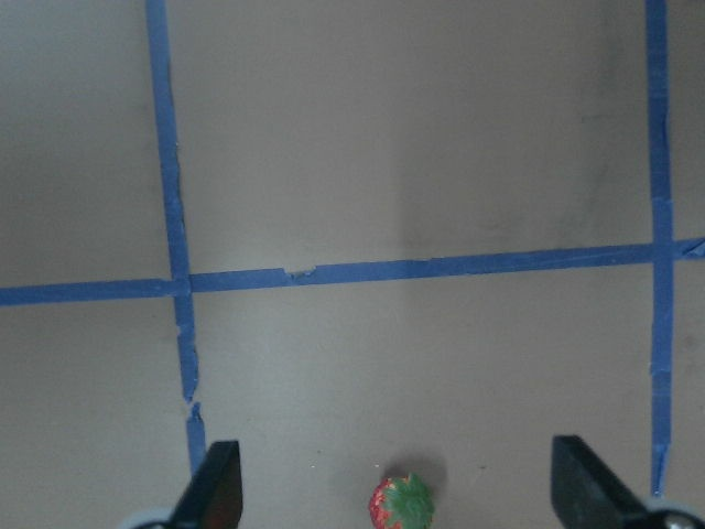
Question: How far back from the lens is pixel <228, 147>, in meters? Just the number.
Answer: 0.258

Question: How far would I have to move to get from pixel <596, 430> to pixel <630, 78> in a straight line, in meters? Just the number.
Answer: 0.178

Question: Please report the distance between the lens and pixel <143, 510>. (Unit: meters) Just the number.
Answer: 0.280

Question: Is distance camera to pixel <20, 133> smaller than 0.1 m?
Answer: No

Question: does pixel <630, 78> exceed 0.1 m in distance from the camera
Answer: Yes

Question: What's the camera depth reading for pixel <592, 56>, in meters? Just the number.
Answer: 0.246

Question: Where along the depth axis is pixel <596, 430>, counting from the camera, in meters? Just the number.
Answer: 0.267

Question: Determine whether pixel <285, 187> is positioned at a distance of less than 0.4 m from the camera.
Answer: Yes

